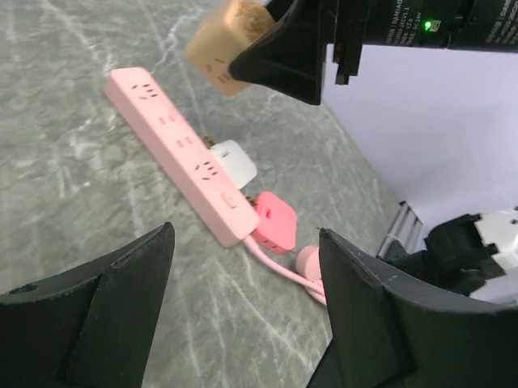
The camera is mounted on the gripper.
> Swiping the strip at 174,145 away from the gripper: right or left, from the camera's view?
left
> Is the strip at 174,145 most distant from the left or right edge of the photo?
right
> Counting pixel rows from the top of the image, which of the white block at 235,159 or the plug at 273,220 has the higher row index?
the plug
